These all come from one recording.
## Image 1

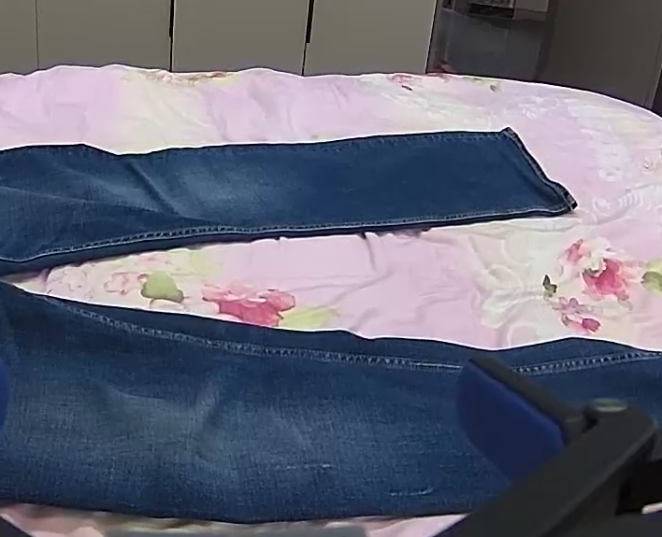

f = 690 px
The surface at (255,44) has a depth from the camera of 213.6 centimetres.
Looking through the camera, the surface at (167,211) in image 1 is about 71.2 centimetres away.
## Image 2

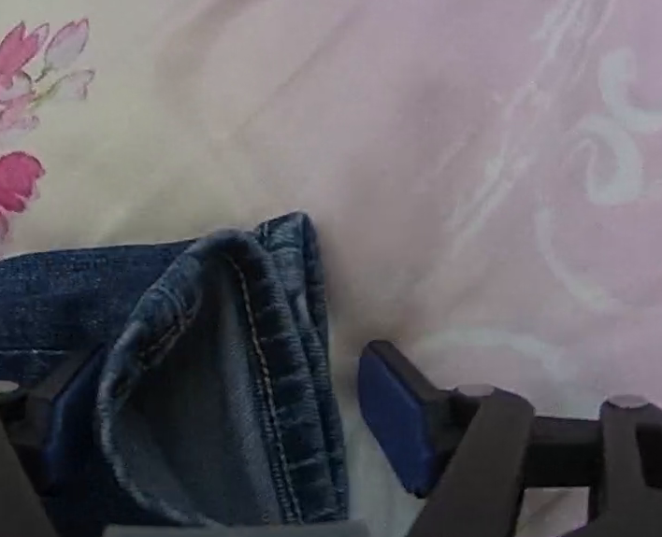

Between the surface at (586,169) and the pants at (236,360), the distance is 7.9 centimetres.
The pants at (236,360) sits 12.5 centimetres from the camera.
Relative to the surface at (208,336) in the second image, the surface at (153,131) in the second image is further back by 4.4 centimetres.
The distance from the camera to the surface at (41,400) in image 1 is 46.8 centimetres.
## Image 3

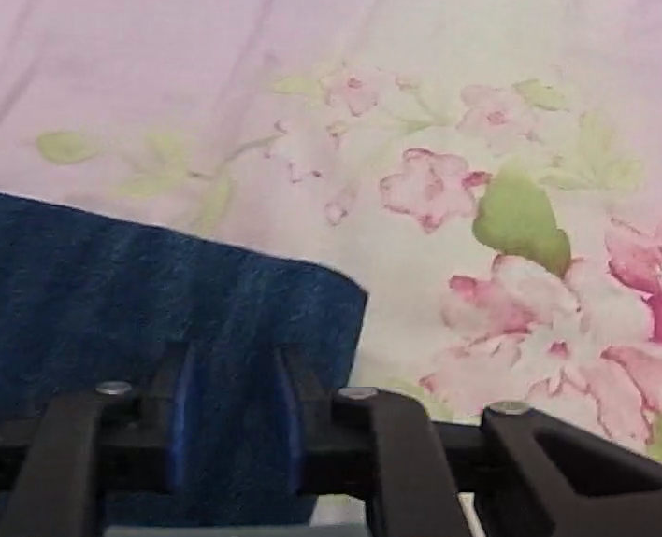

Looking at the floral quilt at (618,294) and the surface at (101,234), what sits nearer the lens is the surface at (101,234).
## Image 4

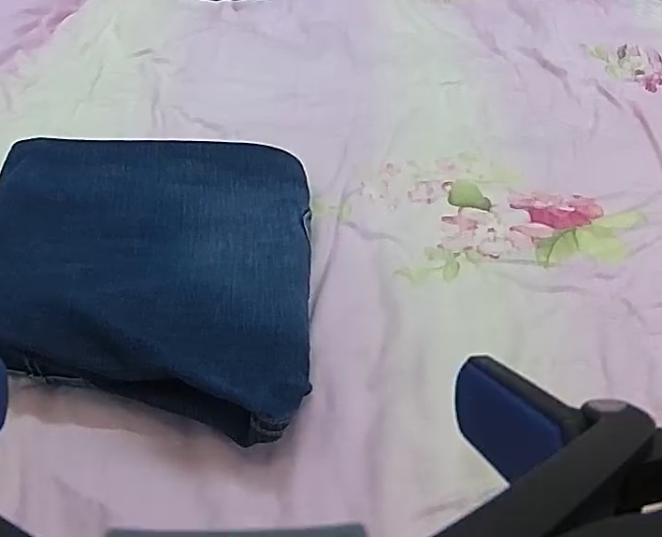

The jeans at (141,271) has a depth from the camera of 46.8 centimetres.
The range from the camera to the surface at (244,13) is 94.8 centimetres.
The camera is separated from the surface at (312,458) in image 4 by 39.4 centimetres.
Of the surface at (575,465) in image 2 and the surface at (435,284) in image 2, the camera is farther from the surface at (435,284) in image 2.
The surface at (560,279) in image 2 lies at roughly 13.3 centimetres from the camera.
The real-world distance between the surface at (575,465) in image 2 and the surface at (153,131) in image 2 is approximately 12.7 centimetres.
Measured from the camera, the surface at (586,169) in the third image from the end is 13.7 centimetres away.
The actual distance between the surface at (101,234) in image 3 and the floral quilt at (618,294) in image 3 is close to 17.0 centimetres.
